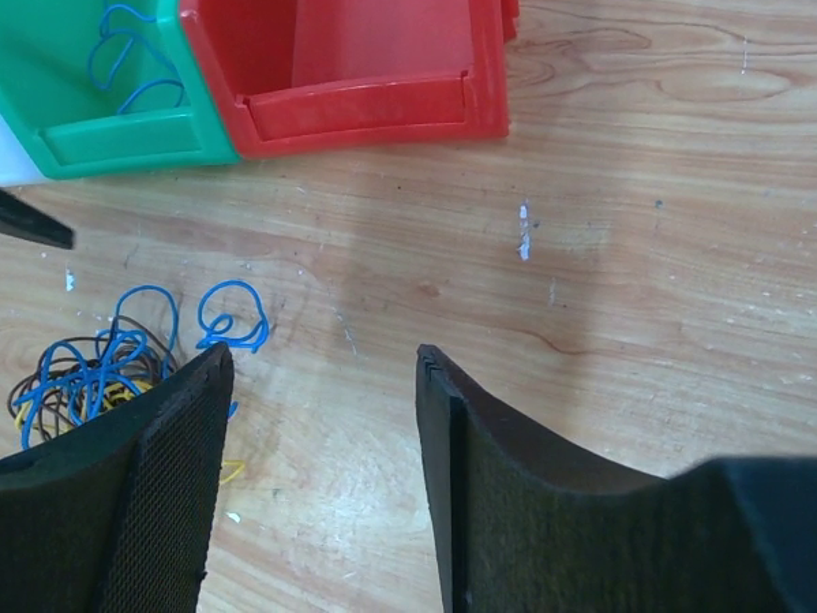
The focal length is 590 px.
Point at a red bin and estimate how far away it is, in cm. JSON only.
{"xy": [348, 45], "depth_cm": 28.5}
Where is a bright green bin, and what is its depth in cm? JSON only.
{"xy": [34, 36], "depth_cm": 29.3}
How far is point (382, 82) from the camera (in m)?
0.227
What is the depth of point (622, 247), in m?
0.228
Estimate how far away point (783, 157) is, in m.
0.212
